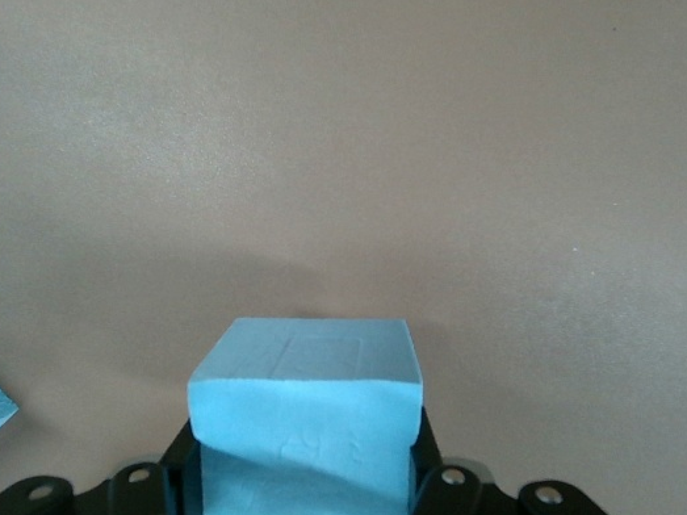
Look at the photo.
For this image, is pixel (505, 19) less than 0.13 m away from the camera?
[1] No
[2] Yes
1
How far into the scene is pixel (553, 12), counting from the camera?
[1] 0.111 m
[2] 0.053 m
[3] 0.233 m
3
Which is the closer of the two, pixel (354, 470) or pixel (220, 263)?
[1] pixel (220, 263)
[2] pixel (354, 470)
2
